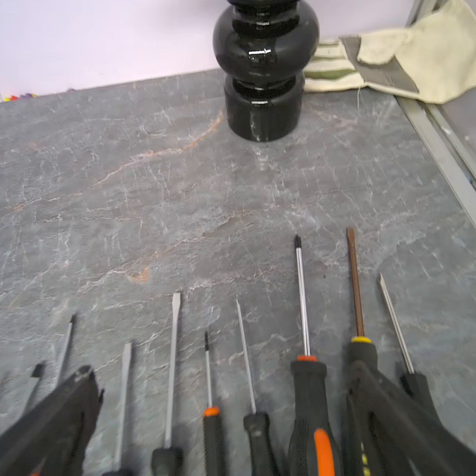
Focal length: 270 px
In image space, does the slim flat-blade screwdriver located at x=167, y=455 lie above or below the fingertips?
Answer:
In the picture, the slim flat-blade screwdriver located at x=167, y=455 is below the fingertips.
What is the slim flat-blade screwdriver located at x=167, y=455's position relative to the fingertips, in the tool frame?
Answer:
To get to the slim flat-blade screwdriver located at x=167, y=455: 3.6 centimetres to the left, 10.7 centimetres down and 3.0 centimetres forward.
